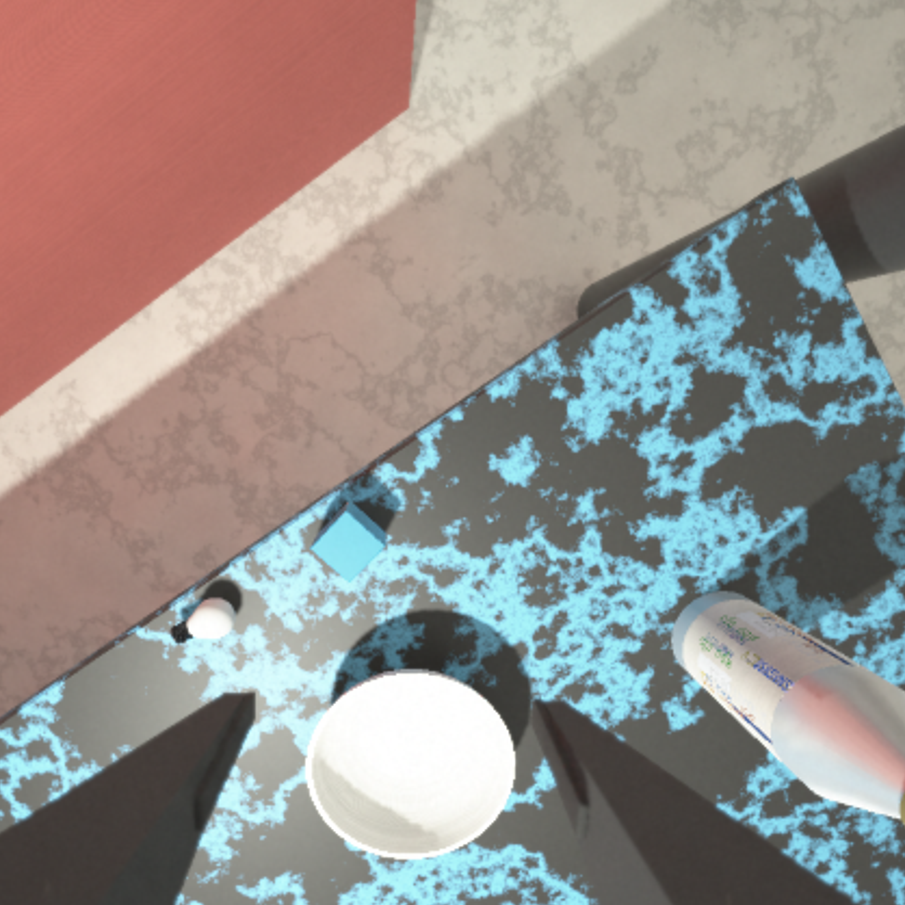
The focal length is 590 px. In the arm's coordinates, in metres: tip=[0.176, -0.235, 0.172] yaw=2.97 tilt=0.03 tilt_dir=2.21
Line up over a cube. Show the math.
Cube: pixel (349, 542)
Going straight down, the gripper lands at: (391, 512)
Error right in the image ~ -0.023 m
Error up in the image ~ -0.010 m
Image right, in the arm's axes = (cos(yaw), sin(yaw)) = (cos(2.97), sin(2.97)) = (-0.985, 0.171)
Image up, in the arm's axes = (-sin(yaw), cos(yaw)) = (-0.171, -0.985)
Move = error right * image right + error up * image up = -0.023 * (-0.985, 0.171) + (-0.010) * (-0.171, -0.985) = (0.024, 0.006) m
Goal = tip + move = (0.176, -0.235) + (0.024, 0.006) = (0.200, -0.229) m
Length of the move = sqrt(0.024**2 + 0.006**2) = 0.025 m
Already lined up (within 0.02 m)? 0.025 >= 0.02, so no
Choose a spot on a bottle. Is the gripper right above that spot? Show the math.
Bottle: pixel (836, 724)
Going straight down, the gripper lands at: (391, 512)
Error right in the image ~ 0.190 m
Error up in the image ~ -0.061 m
Image right, in the arm's axes = (cos(yaw), sin(yaw)) = (cos(2.97), sin(2.97)) = (-0.985, 0.171)
Image up, in the arm's axes = (-sin(yaw), cos(yaw)) = (-0.171, -0.985)
Move = error right * image right + error up * image up = 0.190 * (-0.985, 0.171) + (-0.061) * (-0.171, -0.985) = (-0.177, 0.093) m
Goal = tip + move = (0.176, -0.235) + (-0.177, 0.093) = (-0.001, -0.142) m
Length of the move = sqrt((-0.177)**2 + 0.093**2) = 0.200 m
Lined up (within 0.02 m)? 0.200 >= 0.02, so no
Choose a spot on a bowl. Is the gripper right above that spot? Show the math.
Bowl: pixel (410, 765)
Going straight down, the gripper lands at: (391, 512)
Error right in the image ~ 0.015 m
Error up in the image ~ -0.169 m
Image right, in the arm's axes = (cos(yaw), sin(yaw)) = (cos(2.97), sin(2.97)) = (-0.985, 0.171)
Image up, in the arm's axes = (-sin(yaw), cos(yaw)) = (-0.171, -0.985)
Move = error right * image right + error up * image up = 0.015 * (-0.985, 0.171) + (-0.169) * (-0.171, -0.985) = (0.014, 0.169) m
Goal = tip + move = (0.176, -0.235) + (0.014, 0.169) = (0.190, -0.066) m
Length of the move = sqrt(0.014**2 + 0.169**2) = 0.170 m
Lined up (within 0.02 m)? 0.170 >= 0.02, so no
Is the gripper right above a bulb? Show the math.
Bulb: pixel (206, 622)
Going straight down, the gripper lands at: (391, 512)
Error right in the image ~ -0.106 m
Error up in the image ~ -0.061 m
Image right, in the arm's axes = (cos(yaw), sin(yaw)) = (cos(2.97), sin(2.97)) = (-0.985, 0.171)
Image up, in the arm's axes = (-sin(yaw), cos(yaw)) = (-0.171, -0.985)
Move = error right * image right + error up * image up = -0.106 * (-0.985, 0.171) + (-0.061) * (-0.171, -0.985) = (0.115, 0.042) m
Goal = tip + move = (0.176, -0.235) + (0.115, 0.042) = (0.291, -0.193) m
Length of the move = sqrt(0.115**2 + 0.042**2) = 0.122 m
Lined up (within 0.02 m)? 0.122 >= 0.02, so no
